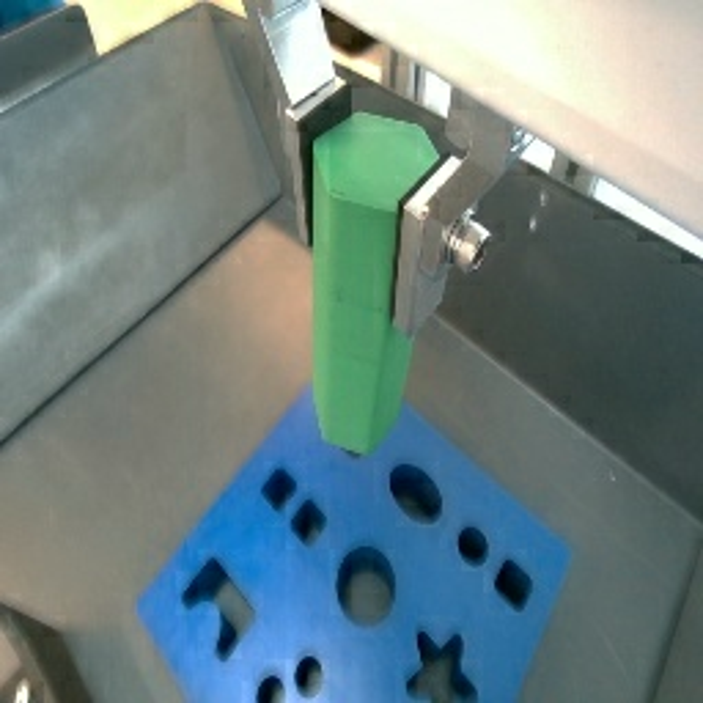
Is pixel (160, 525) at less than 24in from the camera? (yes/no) Yes.
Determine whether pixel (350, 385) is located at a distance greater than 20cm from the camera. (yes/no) No.
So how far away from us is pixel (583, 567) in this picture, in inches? 14.0in.
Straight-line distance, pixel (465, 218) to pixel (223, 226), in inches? 19.0in.
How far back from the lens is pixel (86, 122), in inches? 18.4in.
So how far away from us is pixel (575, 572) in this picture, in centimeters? 35.5cm.
